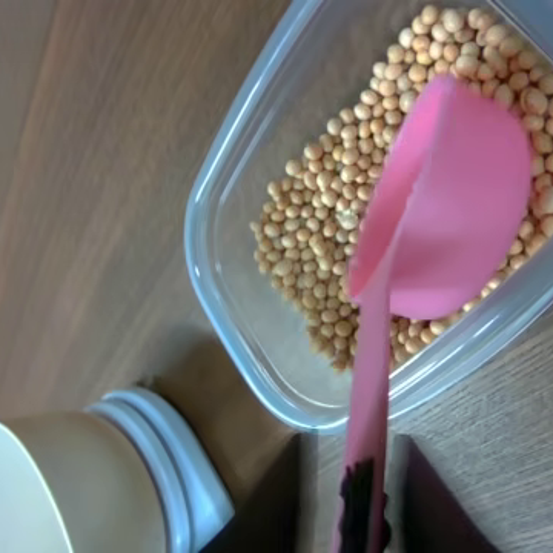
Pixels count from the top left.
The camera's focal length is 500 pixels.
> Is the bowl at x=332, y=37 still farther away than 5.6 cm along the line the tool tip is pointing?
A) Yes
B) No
A
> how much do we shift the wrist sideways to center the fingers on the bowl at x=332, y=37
0.7 cm to the left.
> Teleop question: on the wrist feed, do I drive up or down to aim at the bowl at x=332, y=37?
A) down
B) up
B
